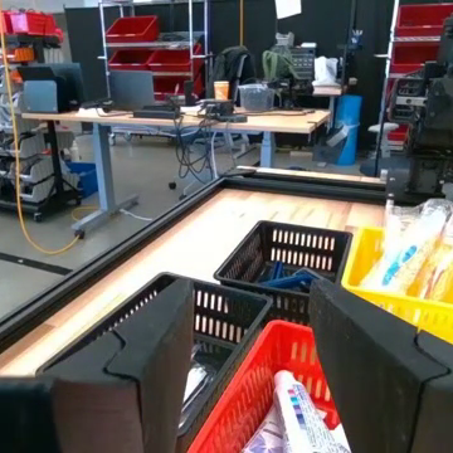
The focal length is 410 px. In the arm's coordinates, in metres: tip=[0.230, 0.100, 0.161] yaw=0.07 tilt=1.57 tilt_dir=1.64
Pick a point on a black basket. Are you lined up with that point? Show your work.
Black basket: at (298, 246)
Spot straight below the gripper: below the image
Gap right in the image ≈ 0.088 m
Gap up in the image ≈ 0.362 m
Image right, in the arm's axes = (cos(yaw), sin(yaw)) = (cos(0.07), sin(0.07)) = (0.998, 0.070)
Image up, in the arm's axes = (-sin(yaw), cos(yaw)) = (-0.070, 0.998)
Move = gap right × image right + gap up × image up = 0.088 × (0.998, 0.070) + 0.362 × (-0.070, 0.998) = (0.062, 0.367) m
Goal = tip + move = (0.230, 0.100) + (0.062, 0.367) = (0.292, 0.467) m
Distance to move = √(0.062² + 0.367²) = 0.372 m
Lined up (within 0.02 m)? 0.372 ≥ 0.02, so no
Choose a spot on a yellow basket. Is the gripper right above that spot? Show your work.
Yellow basket: at (447, 316)
Spot straight below the gripper: below the image
Gap right in the image ≈ 0.172 m
Gap up in the image ≈ 0.184 m
Image right, in the arm's axes = (cos(yaw), sin(yaw)) = (cos(0.07), sin(0.07)) = (0.998, 0.070)
Image up, in the arm's axes = (-sin(yaw), cos(yaw)) = (-0.070, 0.998)
Move = gap right × image right + gap up × image up = 0.172 × (0.998, 0.070) + 0.184 × (-0.070, 0.998) = (0.159, 0.196) m
Goal = tip + move = (0.230, 0.100) + (0.159, 0.196) = (0.389, 0.296) m
Distance to move = √(0.159² + 0.196²) = 0.252 m
Lined up (within 0.02 m)? 0.252 ≥ 0.02, so no
